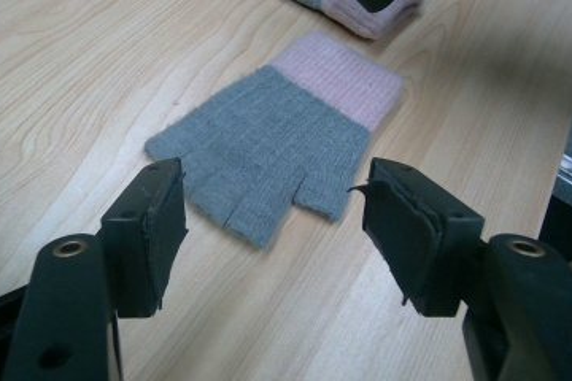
**Not the length, the width: how wide is the glove at <267, 145>? Tell me briefly.**
Approximately 10.6 cm.

**Say the depth of the glove at <267, 145>. Tell me briefly.**
Estimated at 20.4 cm.

